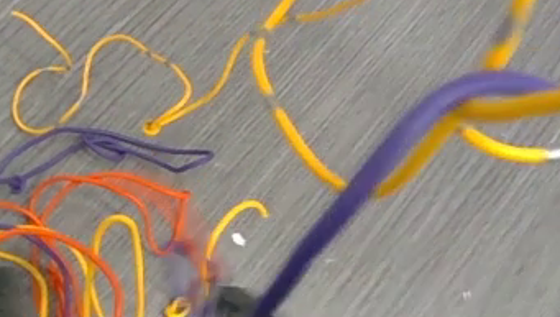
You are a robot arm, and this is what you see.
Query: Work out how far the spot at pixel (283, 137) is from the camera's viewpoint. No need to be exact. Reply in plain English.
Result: Its depth is about 29 cm.
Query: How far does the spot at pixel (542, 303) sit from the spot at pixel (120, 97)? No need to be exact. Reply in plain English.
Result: 19 cm or so.
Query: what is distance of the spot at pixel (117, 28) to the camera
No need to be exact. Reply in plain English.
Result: The spot at pixel (117, 28) sits about 28 cm away.
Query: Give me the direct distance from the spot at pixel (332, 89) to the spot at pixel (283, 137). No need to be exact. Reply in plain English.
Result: Just about 3 cm.
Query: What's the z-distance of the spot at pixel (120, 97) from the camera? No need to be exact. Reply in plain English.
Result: 27 cm or so.
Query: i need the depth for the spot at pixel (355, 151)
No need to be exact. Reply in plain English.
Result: The camera is 30 cm from the spot at pixel (355, 151).
